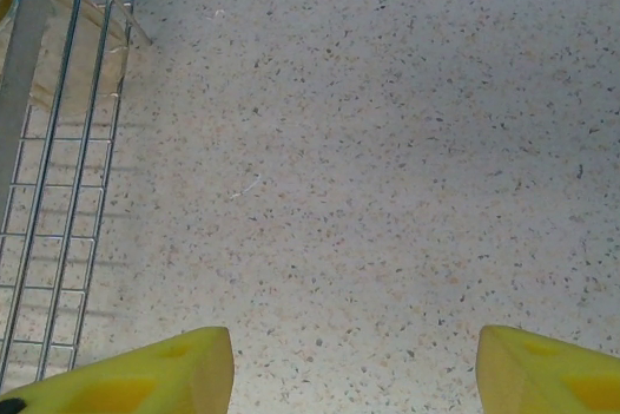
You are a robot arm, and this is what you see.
Project the fingertip-to-rack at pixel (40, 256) vector onto the approach axis: how long is it? -> 0.176 m
gripper to the rack: go left or go right? -> Left
